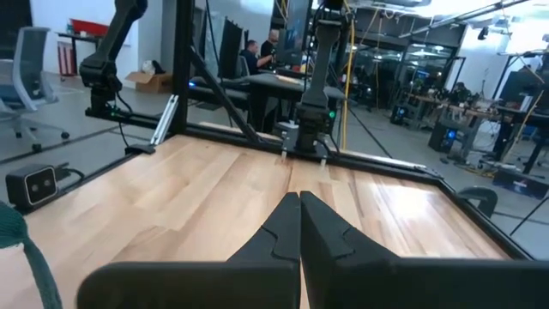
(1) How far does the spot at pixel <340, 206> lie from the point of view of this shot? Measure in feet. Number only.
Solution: 1.8
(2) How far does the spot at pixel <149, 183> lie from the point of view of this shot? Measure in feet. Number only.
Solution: 1.6
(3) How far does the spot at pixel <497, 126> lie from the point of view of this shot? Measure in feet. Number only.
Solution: 14.3
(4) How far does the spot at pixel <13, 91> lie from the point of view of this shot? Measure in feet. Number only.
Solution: 7.3
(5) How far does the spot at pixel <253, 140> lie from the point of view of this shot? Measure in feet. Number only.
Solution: 2.5
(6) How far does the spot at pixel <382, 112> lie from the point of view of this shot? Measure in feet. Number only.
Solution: 19.4
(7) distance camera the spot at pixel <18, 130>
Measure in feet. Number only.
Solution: 8.0
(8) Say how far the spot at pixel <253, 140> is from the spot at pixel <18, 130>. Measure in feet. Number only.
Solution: 9.1
